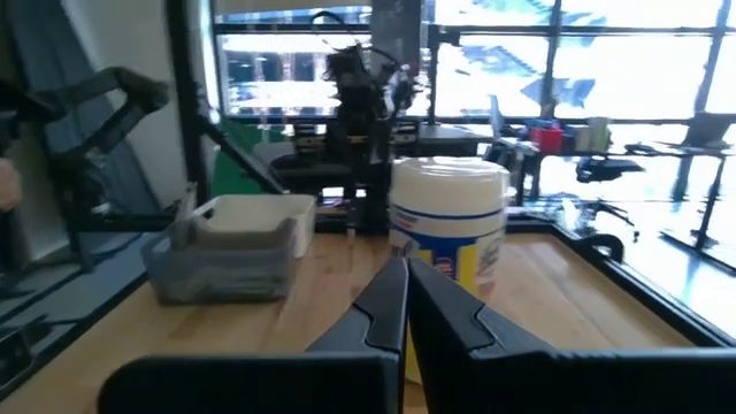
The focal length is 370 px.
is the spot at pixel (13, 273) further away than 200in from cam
no
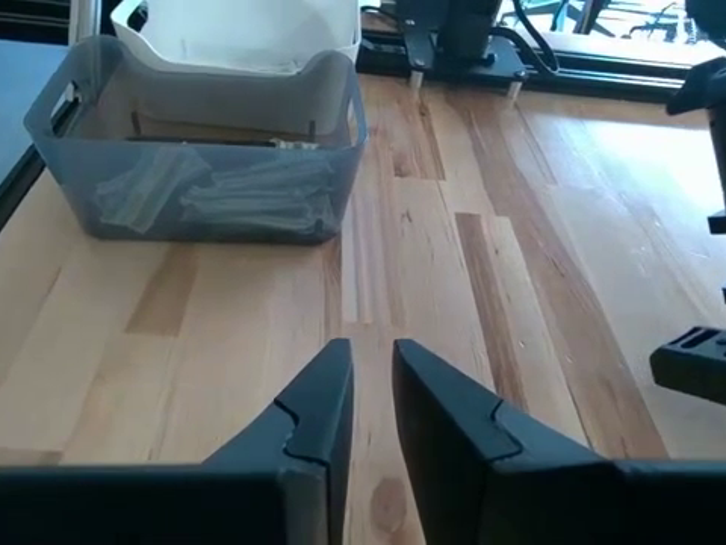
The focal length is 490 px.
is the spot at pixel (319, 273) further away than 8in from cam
yes
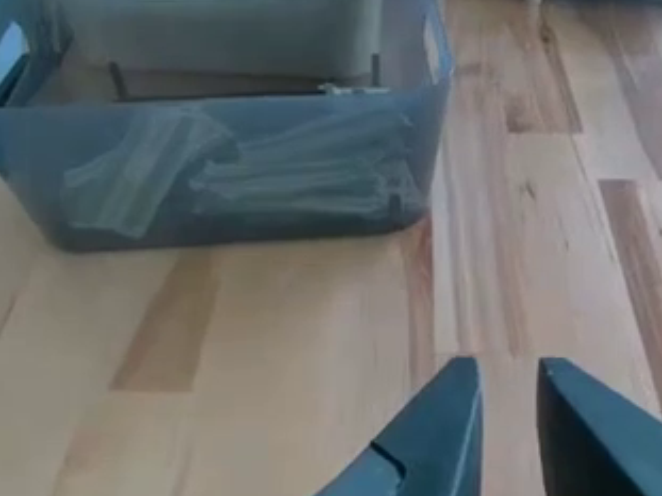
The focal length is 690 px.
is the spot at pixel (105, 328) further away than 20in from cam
no
